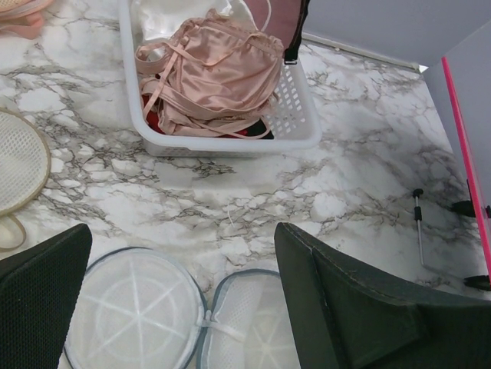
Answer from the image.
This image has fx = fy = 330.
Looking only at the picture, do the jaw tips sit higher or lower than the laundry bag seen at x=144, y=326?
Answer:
higher
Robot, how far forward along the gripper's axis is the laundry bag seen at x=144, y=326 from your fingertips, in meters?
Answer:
0.038
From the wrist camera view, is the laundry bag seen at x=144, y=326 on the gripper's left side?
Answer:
yep
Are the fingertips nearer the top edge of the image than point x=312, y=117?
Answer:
nope
